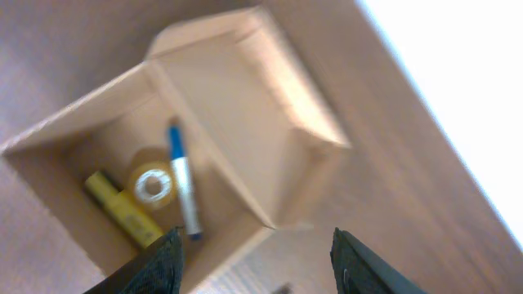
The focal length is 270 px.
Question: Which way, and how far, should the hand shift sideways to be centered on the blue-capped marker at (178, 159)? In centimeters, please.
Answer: Laterally, the blue-capped marker at (178, 159) lies away from the gripper tips by 9.7 centimeters to the left.

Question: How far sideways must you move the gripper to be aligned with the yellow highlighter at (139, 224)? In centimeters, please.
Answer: The lateral move that lines the hand up with the yellow highlighter at (139, 224) is 13.8 centimeters to the left.

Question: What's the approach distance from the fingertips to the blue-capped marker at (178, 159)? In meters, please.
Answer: Looking down the gripper's axis, the fingertips are behind the blue-capped marker at (178, 159) by 0.207 meters.

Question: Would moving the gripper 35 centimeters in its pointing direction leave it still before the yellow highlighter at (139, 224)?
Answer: no

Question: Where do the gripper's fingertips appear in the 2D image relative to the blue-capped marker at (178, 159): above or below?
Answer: The gripper's fingertips appear below the blue-capped marker at (178, 159) in the 2D image.

